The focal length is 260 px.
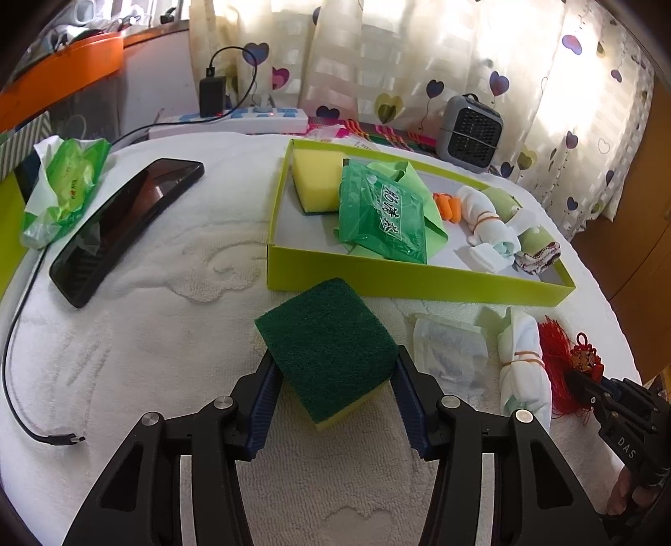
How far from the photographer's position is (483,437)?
0.060 metres

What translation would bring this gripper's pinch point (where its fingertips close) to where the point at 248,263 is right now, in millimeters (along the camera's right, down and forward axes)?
(-55, -48, 28)

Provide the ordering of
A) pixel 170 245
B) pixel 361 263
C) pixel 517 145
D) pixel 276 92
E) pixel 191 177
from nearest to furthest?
1. pixel 361 263
2. pixel 170 245
3. pixel 191 177
4. pixel 276 92
5. pixel 517 145

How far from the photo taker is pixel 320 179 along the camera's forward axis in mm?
174

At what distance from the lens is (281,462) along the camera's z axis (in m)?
0.094

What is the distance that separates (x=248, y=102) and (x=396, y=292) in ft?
1.365

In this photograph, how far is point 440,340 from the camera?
143 millimetres

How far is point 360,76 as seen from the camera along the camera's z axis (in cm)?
35.9

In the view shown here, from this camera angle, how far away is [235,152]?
0.250 metres

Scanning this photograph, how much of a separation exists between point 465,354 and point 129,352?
19.7cm

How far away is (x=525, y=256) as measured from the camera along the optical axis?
192 millimetres

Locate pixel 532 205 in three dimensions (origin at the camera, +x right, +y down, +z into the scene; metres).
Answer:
(0.375, -0.151, 0.366)

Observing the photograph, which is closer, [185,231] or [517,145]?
[185,231]

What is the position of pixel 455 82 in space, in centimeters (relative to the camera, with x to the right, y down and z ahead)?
(24.4, -40.9, 35.9)

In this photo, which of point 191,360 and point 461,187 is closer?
point 191,360

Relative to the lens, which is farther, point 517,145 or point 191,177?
point 517,145

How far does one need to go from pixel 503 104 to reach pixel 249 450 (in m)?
0.717

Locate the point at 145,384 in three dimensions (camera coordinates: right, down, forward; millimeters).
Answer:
(-97, 50, 99)

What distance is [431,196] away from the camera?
208 mm

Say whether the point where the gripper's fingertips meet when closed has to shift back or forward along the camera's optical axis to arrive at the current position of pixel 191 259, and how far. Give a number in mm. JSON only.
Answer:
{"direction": "forward", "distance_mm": 20}

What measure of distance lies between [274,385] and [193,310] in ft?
0.231

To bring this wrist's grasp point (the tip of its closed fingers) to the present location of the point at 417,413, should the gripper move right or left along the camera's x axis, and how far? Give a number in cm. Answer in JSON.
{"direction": "right", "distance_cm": 2.7}

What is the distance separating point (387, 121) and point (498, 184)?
25.4cm

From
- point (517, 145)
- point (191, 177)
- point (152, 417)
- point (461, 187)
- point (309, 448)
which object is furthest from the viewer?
point (517, 145)

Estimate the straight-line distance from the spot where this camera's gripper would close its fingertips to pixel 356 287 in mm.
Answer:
40

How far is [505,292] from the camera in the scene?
164 mm

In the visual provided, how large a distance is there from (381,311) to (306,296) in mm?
56
